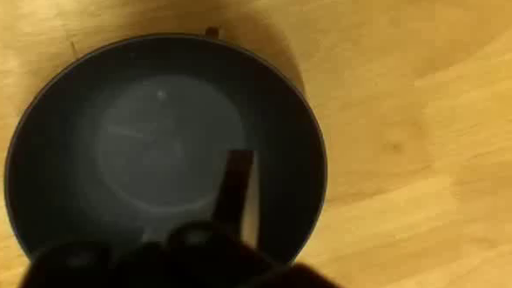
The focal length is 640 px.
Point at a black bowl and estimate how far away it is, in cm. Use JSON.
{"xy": [165, 100], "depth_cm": 39.1}
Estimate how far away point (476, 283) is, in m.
0.493
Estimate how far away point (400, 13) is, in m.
0.410
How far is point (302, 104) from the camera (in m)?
0.352
